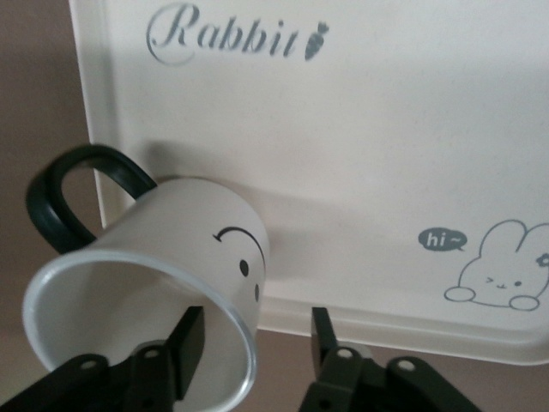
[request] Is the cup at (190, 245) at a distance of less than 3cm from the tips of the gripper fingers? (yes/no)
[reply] No.
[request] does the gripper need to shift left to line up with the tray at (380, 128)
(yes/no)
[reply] No.
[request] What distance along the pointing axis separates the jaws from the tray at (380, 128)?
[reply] Approx. 1.6cm.
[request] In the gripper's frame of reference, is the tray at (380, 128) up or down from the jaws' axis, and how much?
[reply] 10.3cm up.
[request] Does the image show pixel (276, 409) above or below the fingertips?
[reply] Below.
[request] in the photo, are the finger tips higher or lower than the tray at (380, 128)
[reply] Lower.
